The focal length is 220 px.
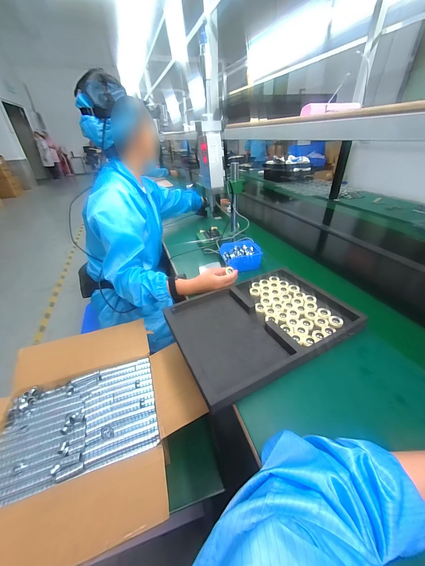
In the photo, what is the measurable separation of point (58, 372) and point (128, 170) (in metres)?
0.65

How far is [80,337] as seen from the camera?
0.65 meters

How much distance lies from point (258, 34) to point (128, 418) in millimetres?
2390

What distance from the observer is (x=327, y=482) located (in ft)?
0.73

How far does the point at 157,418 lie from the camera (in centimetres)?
49.3

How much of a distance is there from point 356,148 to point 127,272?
2.45 metres

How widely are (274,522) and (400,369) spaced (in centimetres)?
39.3

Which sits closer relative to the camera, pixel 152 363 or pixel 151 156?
pixel 152 363

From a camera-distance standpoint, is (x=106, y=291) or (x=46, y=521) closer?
(x=46, y=521)

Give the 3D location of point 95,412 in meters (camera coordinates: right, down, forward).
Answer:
(-0.272, 0.303, 0.515)

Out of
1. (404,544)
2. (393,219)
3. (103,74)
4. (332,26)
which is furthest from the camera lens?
(332,26)

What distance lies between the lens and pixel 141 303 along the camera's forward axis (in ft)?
2.16

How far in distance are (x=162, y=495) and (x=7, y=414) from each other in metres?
0.43

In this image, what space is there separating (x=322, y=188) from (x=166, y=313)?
139.4 centimetres

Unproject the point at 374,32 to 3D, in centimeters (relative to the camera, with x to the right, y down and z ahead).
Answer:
(69.4, -107.2, 94.3)

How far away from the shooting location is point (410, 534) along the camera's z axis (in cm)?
22.9

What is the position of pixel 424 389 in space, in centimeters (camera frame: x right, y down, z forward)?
(38.0, 19.1, 39.6)

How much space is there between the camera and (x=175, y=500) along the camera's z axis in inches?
18.65

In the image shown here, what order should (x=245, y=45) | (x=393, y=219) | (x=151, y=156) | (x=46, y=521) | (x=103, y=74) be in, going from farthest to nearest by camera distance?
1. (x=151, y=156)
2. (x=245, y=45)
3. (x=393, y=219)
4. (x=103, y=74)
5. (x=46, y=521)

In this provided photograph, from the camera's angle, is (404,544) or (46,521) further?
(46,521)

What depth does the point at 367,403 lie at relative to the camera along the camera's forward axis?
39.8cm

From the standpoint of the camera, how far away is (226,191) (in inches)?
31.53

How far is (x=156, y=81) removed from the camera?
2051mm
